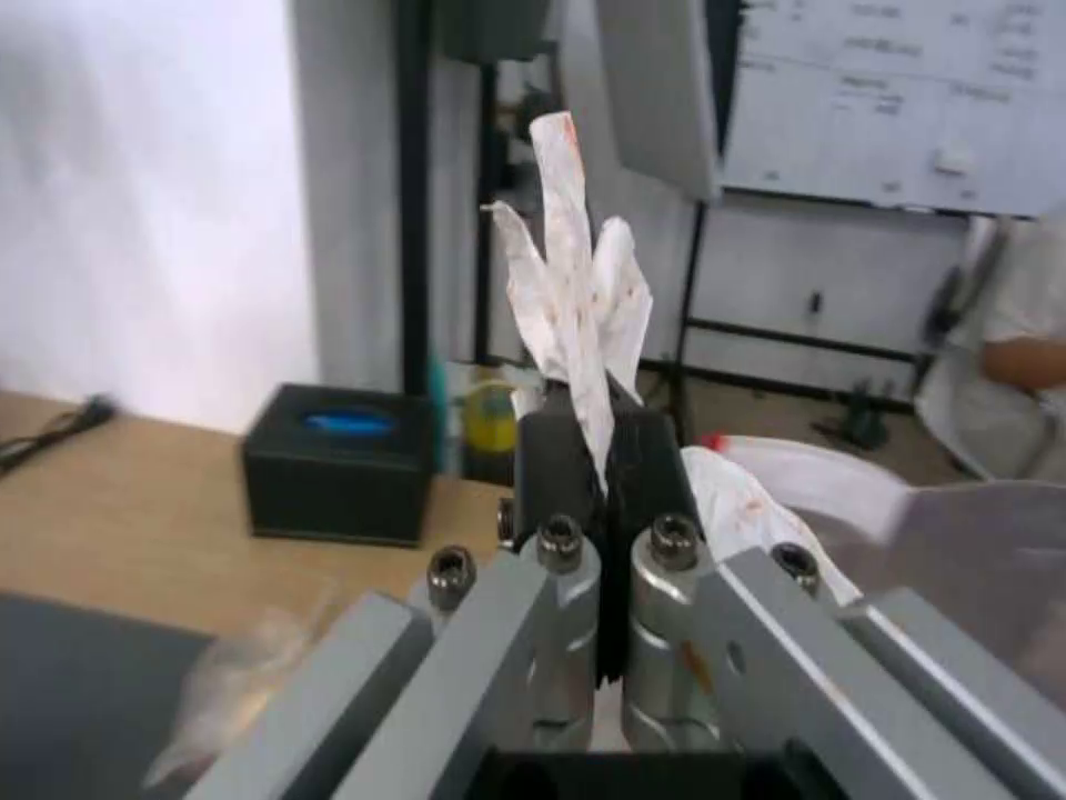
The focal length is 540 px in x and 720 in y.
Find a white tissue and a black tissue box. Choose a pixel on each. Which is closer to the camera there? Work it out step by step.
White tissue: pixel (579, 303), depth ≈ 13.0 cm
Black tissue box: pixel (339, 459), depth ≈ 60.0 cm
Compare the depths: 13.0 < 60.0
Closer: white tissue
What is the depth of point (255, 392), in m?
0.76
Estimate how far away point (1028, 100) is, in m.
2.27
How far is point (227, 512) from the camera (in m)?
0.66
